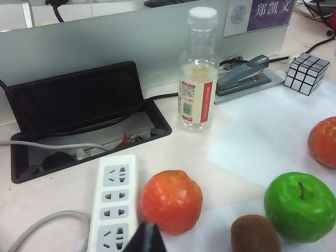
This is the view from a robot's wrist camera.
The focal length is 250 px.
Prompt: Does the spot at (163, 128) or the spot at (117, 239) sit farther from the camera?
A) the spot at (117, 239)
B) the spot at (163, 128)
Response: B

Prompt: Does the spot at (22, 235) or the spot at (324, 201) sit farther from the camera?
A) the spot at (324, 201)
B) the spot at (22, 235)
Response: B

Prompt: Does the spot at (241, 217) or the spot at (230, 20) sit farther from the camera?
A) the spot at (230, 20)
B) the spot at (241, 217)
Response: A

Prompt: Does the spot at (36, 54) or the white power strip at (113, 205) sit farther from the camera?
A) the spot at (36, 54)
B) the white power strip at (113, 205)
Response: A

Prompt: How far is the white power strip at (113, 205) away from the spot at (163, 128)?
A) 11.6 centimeters
B) 18.7 centimeters
Response: B

